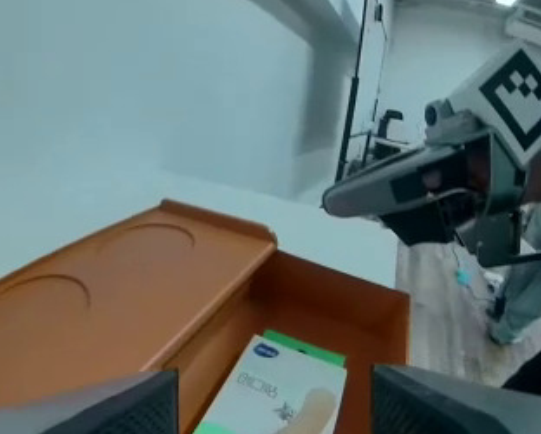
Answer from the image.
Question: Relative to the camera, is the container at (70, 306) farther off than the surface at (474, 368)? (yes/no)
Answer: no

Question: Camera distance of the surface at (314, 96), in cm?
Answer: 176.5

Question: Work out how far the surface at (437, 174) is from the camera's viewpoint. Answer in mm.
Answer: 171

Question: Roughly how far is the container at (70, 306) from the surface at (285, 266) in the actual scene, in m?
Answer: 0.191

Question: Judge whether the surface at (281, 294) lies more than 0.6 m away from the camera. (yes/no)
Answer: no

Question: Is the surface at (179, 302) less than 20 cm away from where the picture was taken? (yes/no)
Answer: yes

